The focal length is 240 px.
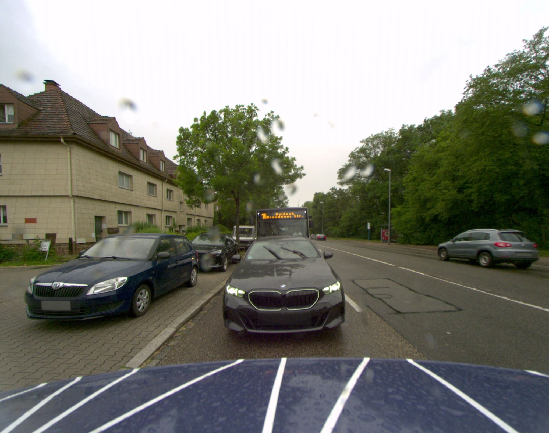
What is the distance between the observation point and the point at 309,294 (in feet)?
10.6

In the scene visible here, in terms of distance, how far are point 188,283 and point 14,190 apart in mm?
13424

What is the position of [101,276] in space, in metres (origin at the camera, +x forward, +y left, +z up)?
(4.11, 2.85, -1.00)

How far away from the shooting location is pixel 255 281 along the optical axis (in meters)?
3.91

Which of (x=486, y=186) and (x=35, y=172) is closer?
(x=35, y=172)

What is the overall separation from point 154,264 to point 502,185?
1950 centimetres

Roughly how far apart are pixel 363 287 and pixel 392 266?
4570mm

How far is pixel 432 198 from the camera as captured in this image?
24902mm

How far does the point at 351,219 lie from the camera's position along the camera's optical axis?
53.3 metres

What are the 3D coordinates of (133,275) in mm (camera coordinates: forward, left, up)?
(4367, 2467, -1062)

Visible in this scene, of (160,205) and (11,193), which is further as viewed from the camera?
(160,205)

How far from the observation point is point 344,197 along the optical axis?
213ft

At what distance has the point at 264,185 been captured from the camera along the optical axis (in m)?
15.6

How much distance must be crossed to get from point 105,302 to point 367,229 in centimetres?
4905

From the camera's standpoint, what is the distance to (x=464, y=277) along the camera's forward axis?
813 centimetres

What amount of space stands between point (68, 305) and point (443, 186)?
25474mm

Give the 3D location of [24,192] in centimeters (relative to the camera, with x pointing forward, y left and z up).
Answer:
(1338, 1285, 114)

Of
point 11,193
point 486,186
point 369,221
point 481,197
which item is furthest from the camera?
point 369,221

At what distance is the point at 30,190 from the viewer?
1337cm

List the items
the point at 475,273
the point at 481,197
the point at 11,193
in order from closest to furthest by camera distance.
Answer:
1. the point at 475,273
2. the point at 11,193
3. the point at 481,197

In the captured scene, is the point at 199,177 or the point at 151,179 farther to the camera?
the point at 151,179

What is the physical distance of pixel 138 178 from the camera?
19.4 metres

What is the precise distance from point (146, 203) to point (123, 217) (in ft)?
8.98
